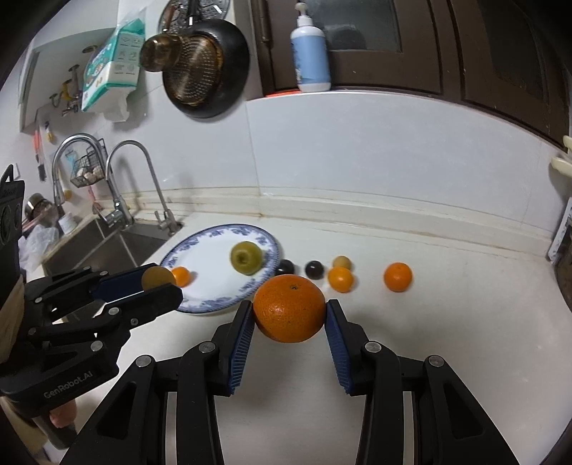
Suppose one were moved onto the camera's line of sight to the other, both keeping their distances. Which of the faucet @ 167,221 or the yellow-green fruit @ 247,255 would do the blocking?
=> the yellow-green fruit
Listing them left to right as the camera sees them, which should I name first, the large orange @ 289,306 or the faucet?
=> the faucet
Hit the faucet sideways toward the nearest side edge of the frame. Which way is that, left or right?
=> left
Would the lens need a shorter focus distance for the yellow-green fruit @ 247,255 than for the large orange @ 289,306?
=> no
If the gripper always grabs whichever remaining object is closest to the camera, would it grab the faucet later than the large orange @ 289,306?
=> yes
